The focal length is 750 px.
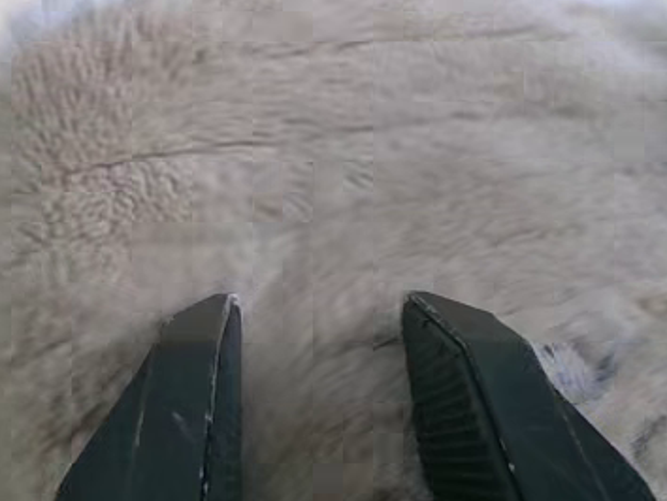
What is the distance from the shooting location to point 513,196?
0.127 metres

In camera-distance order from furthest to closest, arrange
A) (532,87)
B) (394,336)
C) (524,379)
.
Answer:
(532,87) > (394,336) > (524,379)

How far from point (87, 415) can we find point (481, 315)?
0.050 m

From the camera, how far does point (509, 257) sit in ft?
0.391

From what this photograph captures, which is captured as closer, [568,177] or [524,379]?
[524,379]

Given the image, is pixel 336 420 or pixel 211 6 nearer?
pixel 336 420

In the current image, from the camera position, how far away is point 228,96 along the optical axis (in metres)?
0.118

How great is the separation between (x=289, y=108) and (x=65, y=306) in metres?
0.048

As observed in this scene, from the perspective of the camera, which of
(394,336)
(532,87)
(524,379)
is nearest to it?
(524,379)

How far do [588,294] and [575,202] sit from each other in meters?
0.020

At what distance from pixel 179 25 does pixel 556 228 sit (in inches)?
2.75

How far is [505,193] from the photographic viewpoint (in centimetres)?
12.7

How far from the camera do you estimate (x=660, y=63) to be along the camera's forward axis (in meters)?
0.167

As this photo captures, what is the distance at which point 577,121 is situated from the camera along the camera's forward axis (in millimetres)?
144

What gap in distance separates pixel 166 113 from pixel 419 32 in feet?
0.178

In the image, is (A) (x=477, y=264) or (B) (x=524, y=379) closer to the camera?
(B) (x=524, y=379)

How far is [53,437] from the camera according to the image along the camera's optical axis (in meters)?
0.092

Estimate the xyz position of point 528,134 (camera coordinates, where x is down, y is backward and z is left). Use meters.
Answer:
(-0.021, -0.137, -0.034)

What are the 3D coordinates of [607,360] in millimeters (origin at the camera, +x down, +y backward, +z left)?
(16, -109, -38)

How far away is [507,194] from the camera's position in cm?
12.6

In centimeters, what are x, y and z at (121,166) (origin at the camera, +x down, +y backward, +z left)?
(-1.3, -10.8, 3.2)

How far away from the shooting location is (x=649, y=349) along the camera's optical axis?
0.112m

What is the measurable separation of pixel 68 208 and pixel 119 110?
1.8cm
